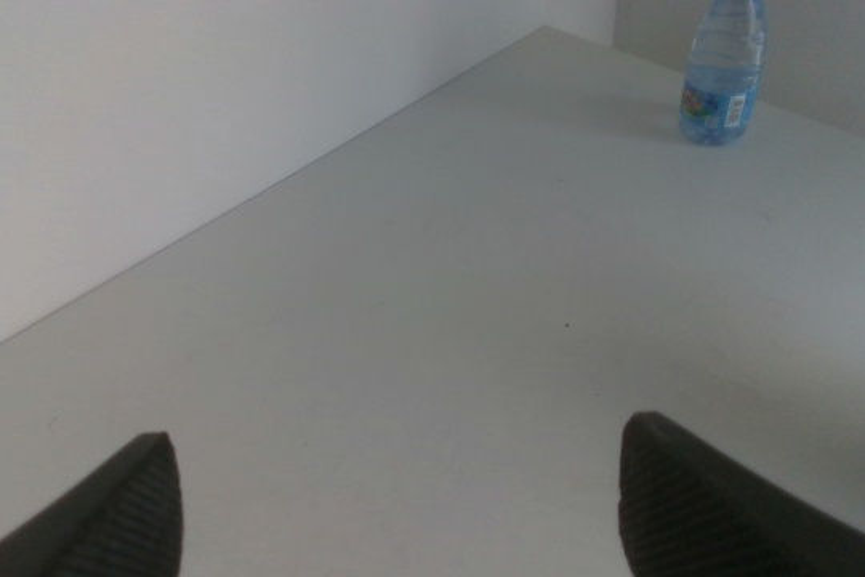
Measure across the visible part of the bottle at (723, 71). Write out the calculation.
True size: about 6.2 cm
Opposite edges: (688, 65), (759, 77)
Size in pixels = sqrt((759 - 688)^2 + (77 - 65)^2) = 72 px
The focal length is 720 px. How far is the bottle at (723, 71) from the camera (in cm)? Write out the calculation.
Depth = focal length * true size / size in pixels = 720 * 6.2 / 72 = 62.0 cm
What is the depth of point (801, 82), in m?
0.859
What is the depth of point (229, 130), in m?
0.695
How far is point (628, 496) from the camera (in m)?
0.116
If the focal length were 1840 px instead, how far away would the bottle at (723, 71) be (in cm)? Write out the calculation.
Depth = focal length * true size / size in pixels = 1840 * 6.2 / 72 = 158.4 cm
